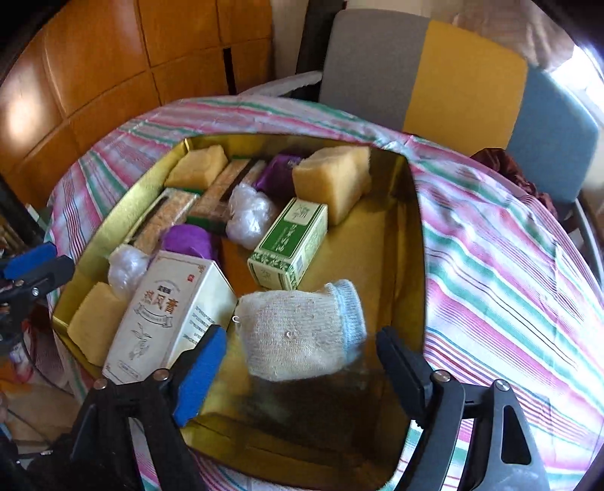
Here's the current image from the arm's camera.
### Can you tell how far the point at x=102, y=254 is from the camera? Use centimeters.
16.9 cm

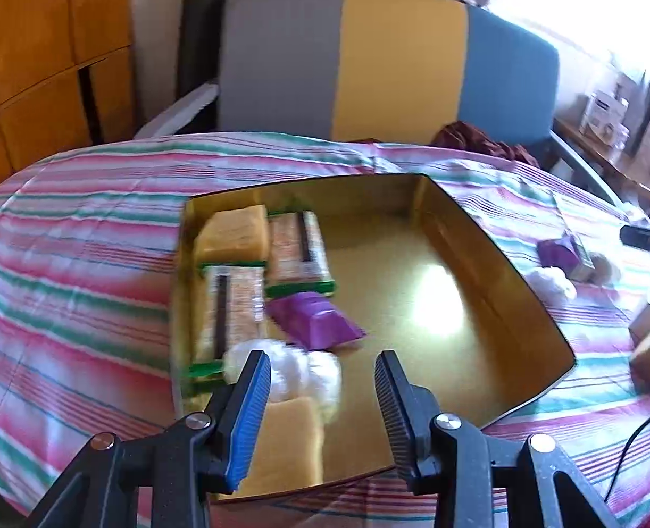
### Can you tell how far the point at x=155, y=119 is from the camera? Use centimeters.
65.8 cm

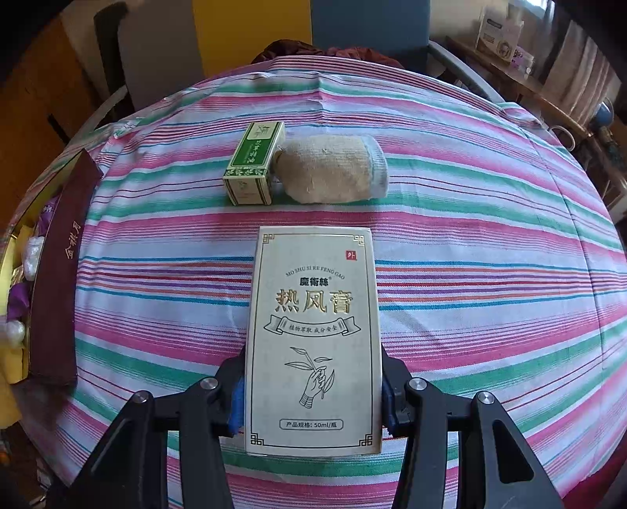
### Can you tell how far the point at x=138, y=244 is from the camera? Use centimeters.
16.5 cm

